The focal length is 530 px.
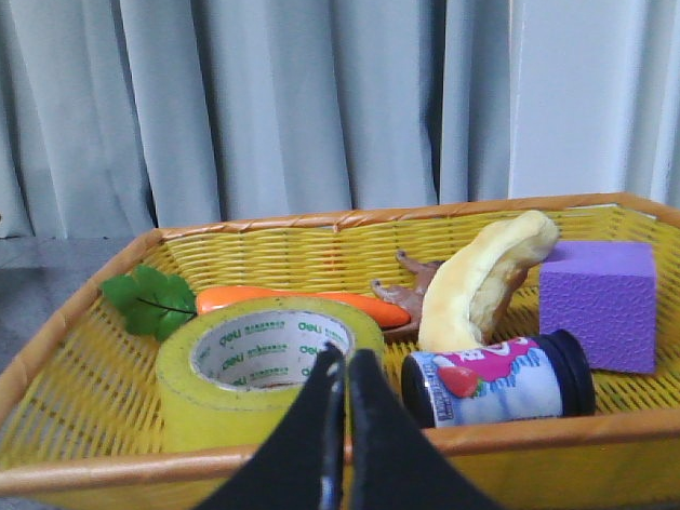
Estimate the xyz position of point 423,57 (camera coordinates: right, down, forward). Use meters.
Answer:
(0.093, -0.221, 0.588)

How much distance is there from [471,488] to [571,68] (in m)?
0.606

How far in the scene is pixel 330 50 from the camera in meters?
0.590

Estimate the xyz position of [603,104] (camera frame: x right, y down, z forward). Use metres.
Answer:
(0.292, -0.167, 0.585)

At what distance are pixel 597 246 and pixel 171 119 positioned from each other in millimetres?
468

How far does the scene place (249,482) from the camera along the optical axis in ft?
0.226

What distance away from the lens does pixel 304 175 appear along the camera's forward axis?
2.075 ft

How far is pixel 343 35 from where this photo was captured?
0.584m

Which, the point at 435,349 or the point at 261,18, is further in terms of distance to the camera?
the point at 261,18

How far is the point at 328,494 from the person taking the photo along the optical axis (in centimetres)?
6.6

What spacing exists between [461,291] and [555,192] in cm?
36.7

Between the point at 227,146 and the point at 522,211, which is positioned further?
the point at 227,146

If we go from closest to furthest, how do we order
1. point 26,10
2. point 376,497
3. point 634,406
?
1. point 376,497
2. point 634,406
3. point 26,10

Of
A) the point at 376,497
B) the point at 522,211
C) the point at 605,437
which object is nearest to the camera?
the point at 376,497

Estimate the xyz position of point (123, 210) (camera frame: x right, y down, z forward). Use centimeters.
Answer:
(-25.8, -5.4, 63.5)

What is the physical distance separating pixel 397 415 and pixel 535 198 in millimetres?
388

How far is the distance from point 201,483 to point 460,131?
517mm

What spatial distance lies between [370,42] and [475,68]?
122mm

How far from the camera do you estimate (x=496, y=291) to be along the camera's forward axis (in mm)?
321

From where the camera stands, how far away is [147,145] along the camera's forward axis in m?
0.606

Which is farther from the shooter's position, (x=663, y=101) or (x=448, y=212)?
(x=663, y=101)

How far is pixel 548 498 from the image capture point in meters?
0.209

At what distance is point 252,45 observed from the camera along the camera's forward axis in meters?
0.583
